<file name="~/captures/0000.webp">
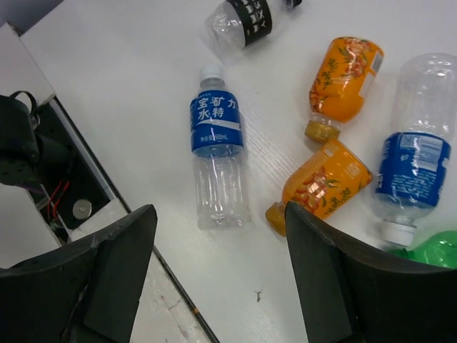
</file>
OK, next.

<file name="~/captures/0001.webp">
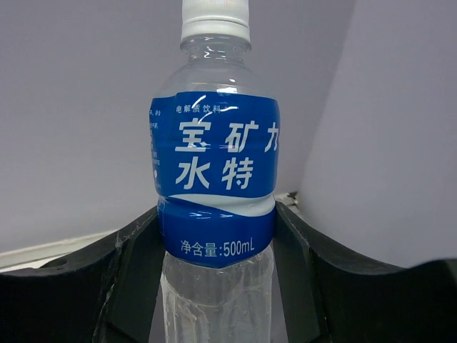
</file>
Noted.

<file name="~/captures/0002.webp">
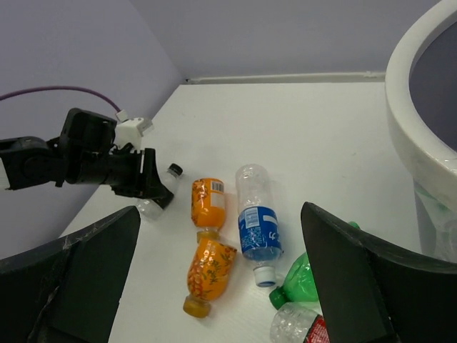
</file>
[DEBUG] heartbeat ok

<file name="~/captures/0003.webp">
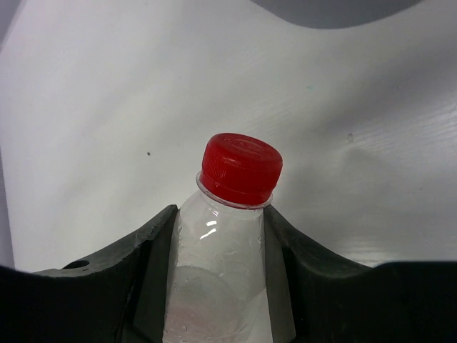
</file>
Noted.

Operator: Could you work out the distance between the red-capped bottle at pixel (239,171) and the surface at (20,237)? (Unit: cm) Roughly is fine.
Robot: 71
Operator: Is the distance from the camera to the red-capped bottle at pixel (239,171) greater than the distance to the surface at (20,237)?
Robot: no
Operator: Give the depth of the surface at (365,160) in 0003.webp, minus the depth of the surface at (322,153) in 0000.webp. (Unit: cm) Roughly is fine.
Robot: -13
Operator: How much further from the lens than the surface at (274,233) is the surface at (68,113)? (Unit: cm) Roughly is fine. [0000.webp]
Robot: 8
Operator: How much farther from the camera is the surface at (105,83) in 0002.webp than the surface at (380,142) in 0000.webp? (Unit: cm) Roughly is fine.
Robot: 45
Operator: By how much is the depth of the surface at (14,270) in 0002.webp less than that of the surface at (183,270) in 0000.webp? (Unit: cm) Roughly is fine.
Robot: 29
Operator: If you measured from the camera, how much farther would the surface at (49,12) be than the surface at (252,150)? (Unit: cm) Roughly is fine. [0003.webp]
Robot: 34
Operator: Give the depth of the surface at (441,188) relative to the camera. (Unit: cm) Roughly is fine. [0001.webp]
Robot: 35
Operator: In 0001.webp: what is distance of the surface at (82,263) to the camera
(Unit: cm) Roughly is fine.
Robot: 7
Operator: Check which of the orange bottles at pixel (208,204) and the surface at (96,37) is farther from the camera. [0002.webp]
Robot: surface at (96,37)
